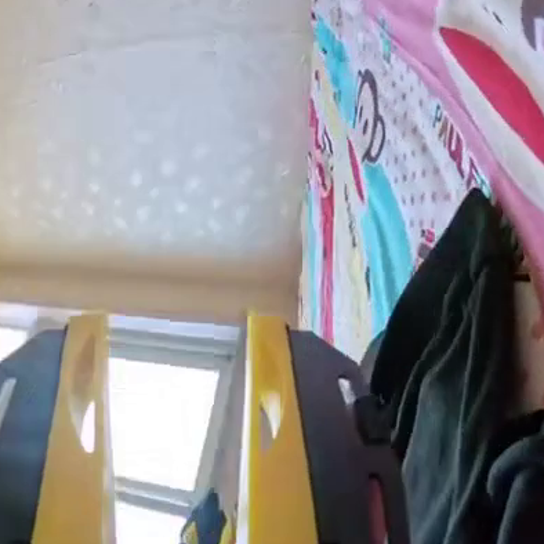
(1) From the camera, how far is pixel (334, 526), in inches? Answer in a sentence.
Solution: Pixel (334, 526) lies at roughly 2.4 inches from the camera.
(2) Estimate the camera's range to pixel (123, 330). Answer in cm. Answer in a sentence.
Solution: From the viewpoint of this photo, pixel (123, 330) is 203.5 centimetres away.
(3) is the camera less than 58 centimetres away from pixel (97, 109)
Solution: no
